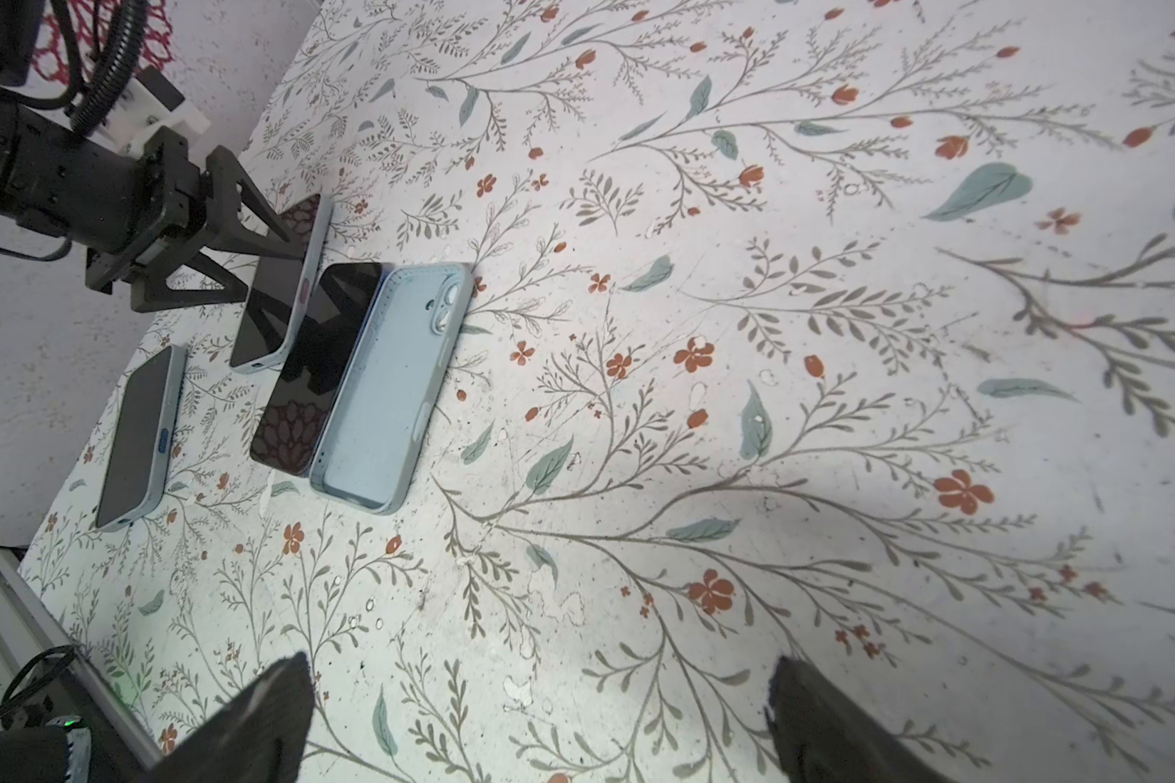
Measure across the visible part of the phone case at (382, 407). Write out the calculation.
True size ~ 15.5 cm
Edge pixels: (351, 504), (429, 265)
Size in the image = sqrt((429 - 351)**2 + (504 - 265)**2) = 251 px
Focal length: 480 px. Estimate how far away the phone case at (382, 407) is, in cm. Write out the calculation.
Distance from the camera = focal length * true size / size in the image = 480 * 15.5 / 251 = 29.6 cm
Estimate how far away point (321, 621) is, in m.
0.263
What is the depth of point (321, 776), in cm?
23.0
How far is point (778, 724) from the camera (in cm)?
9.5
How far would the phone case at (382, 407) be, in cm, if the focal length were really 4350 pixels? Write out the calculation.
Distance from the camera = focal length * true size / size in the image = 4350 * 15.5 / 251 = 268.6 cm
